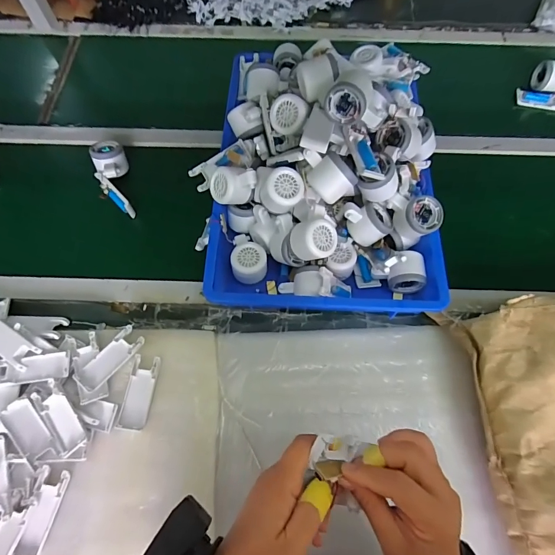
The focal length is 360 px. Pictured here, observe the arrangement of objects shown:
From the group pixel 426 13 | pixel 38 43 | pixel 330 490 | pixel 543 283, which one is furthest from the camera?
pixel 543 283

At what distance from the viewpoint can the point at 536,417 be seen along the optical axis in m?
0.451

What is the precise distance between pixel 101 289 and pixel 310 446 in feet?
1.544

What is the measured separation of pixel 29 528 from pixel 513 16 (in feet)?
4.900

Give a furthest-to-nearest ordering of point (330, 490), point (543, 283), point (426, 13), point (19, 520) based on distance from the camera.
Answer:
point (543, 283), point (426, 13), point (19, 520), point (330, 490)

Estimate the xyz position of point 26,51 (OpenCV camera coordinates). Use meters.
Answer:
(-0.666, -0.601, 0.955)

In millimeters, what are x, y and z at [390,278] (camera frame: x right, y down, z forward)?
(183, 2, 582)

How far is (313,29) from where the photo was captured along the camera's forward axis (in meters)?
0.882

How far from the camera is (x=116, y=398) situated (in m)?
0.522

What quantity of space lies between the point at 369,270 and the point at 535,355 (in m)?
0.254

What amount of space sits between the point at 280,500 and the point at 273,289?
1.210ft

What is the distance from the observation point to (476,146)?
29.63 inches

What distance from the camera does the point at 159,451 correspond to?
0.499m

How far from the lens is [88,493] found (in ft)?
1.561

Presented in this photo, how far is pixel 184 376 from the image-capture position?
0.539 metres

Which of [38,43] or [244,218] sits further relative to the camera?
[38,43]

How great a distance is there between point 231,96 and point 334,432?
634mm

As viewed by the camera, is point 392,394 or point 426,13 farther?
point 426,13

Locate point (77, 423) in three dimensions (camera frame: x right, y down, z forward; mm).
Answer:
(-277, 203, 499)

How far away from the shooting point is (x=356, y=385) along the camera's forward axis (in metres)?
0.547

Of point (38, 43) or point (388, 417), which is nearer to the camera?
point (388, 417)

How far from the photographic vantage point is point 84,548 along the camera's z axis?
45.2 centimetres

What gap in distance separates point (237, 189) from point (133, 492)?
17.72 inches
